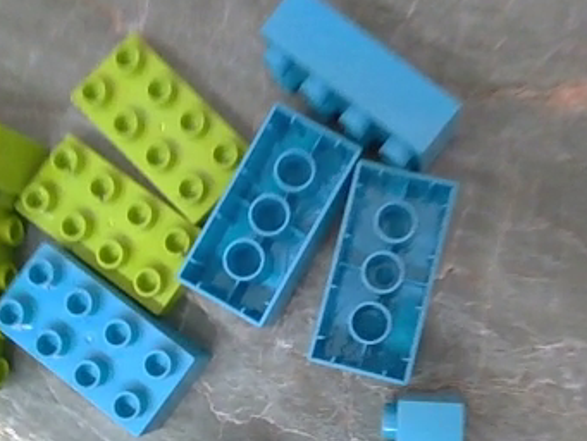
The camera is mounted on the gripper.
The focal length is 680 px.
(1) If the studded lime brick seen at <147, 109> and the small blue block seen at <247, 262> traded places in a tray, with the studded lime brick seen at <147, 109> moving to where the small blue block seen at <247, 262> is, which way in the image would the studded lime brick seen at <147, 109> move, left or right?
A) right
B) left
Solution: A
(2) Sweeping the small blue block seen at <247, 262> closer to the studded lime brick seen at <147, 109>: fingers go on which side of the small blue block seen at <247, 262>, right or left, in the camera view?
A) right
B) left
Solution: A
